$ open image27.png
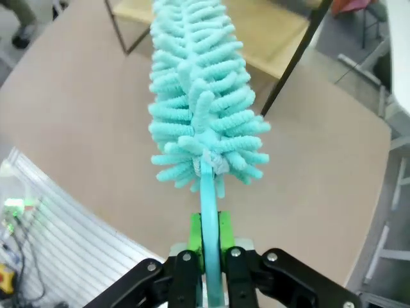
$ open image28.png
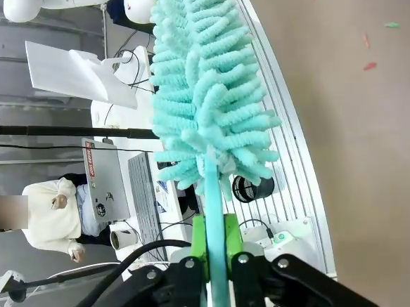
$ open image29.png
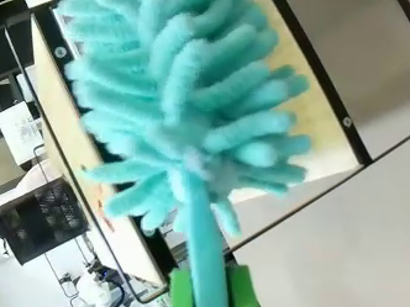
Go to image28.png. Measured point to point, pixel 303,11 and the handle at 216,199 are 555 mm apart.
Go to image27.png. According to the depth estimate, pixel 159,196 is 480 mm from the camera.
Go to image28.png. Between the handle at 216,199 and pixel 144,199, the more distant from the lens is pixel 144,199.
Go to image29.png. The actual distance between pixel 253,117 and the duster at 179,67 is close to 27 mm.
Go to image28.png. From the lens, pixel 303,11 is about 493 mm away.
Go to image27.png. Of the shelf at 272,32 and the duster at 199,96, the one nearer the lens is the duster.
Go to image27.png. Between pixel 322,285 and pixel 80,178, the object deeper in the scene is pixel 80,178.
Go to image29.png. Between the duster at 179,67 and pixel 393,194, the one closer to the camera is the duster at 179,67.
